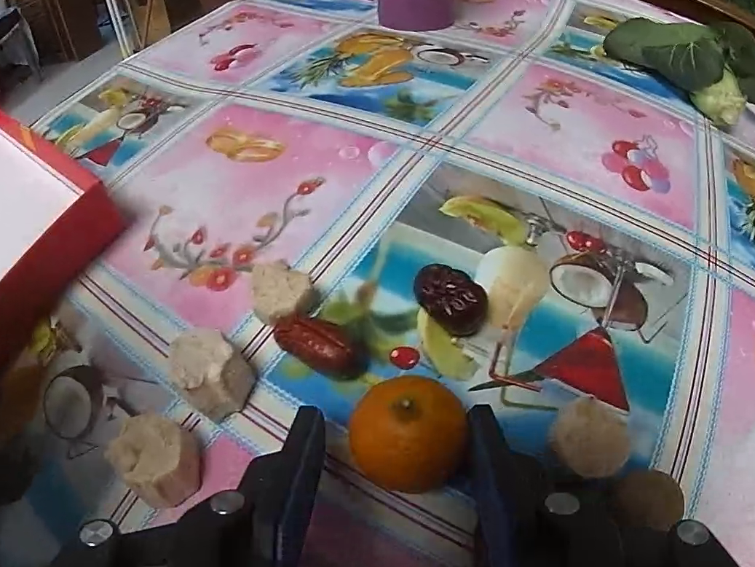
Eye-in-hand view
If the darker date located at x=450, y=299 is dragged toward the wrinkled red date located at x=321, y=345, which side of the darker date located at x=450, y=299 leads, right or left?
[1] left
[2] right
[1]
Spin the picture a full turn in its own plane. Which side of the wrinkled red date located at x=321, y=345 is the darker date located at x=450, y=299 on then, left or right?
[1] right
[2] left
[1]
